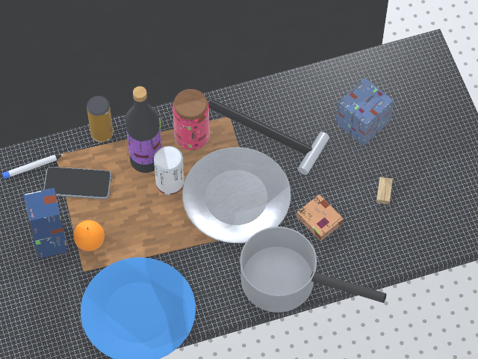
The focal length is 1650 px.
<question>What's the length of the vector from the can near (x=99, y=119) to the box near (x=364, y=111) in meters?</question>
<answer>0.61 metres</answer>
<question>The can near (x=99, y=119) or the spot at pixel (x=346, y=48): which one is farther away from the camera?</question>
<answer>the spot at pixel (x=346, y=48)</answer>
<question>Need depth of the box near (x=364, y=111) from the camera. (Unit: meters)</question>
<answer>3.83 metres</answer>
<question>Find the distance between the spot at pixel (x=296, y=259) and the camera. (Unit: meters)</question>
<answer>3.75 metres</answer>
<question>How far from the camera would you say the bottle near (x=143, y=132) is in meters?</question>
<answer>3.69 metres</answer>
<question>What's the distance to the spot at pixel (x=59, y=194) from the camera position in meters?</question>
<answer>3.82 metres</answer>
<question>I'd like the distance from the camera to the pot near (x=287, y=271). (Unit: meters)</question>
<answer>3.74 metres</answer>
